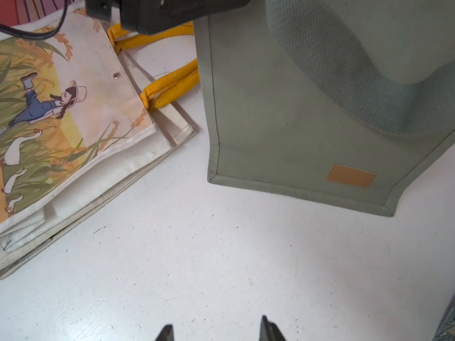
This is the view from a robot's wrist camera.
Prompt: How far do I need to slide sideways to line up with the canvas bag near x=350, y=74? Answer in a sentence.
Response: Seen from the wrist camera, the canvas bag near x=350, y=74 is offset from the fingertips by 9.6 centimetres to the right.

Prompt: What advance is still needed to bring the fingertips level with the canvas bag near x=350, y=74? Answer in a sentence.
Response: To be level with the canvas bag near x=350, y=74, the gripper must still advance 14.3 centimetres.

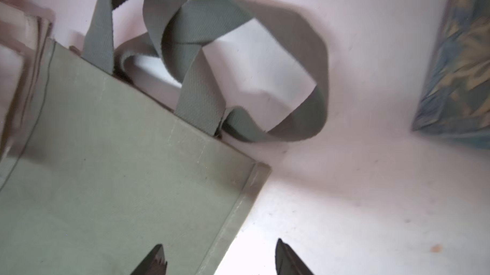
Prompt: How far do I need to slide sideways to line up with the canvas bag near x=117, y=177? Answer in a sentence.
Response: Seen from the wrist camera, the canvas bag near x=117, y=177 is offset from the fingertips by 10.8 centimetres to the left.

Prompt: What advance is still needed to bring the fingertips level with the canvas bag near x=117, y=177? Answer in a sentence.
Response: To be level with the canvas bag near x=117, y=177, the gripper must still advance 8.9 centimetres.

